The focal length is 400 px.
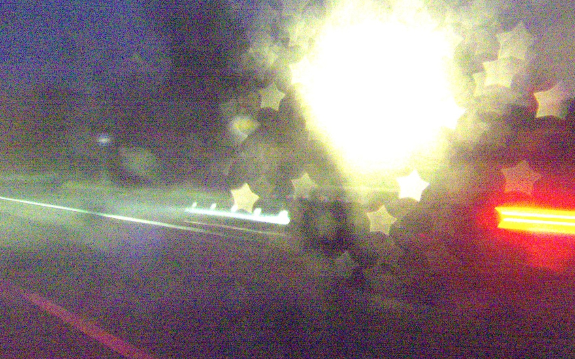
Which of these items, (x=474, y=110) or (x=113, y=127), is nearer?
(x=113, y=127)

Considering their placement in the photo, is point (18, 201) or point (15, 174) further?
point (15, 174)

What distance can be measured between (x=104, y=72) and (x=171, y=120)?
75.2 ft

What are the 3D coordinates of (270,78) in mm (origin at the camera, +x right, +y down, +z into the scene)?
(-2240, -12577, 50926)

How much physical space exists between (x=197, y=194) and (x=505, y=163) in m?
13.5

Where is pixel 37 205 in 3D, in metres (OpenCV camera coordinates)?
(-8.96, 0.93, 14.24)

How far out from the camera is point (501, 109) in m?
62.3

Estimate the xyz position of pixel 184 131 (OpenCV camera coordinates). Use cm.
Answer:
(-1050, -468, 4034)

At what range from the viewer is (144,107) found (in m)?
43.3

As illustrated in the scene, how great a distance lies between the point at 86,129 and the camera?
39.2 meters

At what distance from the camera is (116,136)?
37179mm

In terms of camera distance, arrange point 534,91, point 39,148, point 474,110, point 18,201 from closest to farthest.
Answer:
point 18,201 < point 39,148 < point 474,110 < point 534,91

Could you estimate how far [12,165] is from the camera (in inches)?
1686

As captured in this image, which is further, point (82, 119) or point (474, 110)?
point (474, 110)

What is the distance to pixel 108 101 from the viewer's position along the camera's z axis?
151ft

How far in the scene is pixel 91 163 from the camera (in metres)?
37.4

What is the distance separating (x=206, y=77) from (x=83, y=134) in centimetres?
1425

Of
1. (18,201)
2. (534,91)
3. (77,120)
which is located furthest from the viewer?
(534,91)

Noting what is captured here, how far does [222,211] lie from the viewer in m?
12.4

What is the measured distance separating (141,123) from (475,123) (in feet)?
150

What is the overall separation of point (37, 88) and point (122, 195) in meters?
53.1

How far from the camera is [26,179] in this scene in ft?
123

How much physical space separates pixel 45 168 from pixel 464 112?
57429mm
